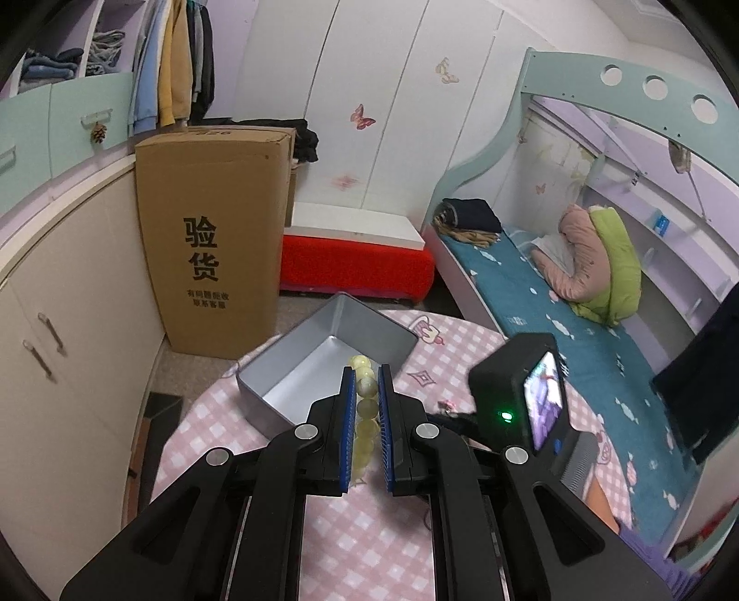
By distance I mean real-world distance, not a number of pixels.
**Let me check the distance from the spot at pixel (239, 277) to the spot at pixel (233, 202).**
Straight line: 25.4 centimeters.

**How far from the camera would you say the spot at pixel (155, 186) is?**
About 57.5 centimeters.

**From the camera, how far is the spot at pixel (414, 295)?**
150.2 centimeters from the camera.

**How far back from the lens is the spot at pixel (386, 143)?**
That's 127.3 centimeters.

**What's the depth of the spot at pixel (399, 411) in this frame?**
I'd say 8.9 centimeters.

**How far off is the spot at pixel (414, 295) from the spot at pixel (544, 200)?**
My estimate is 118.2 centimeters.

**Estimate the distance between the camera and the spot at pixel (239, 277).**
Roughly 83.6 centimeters.

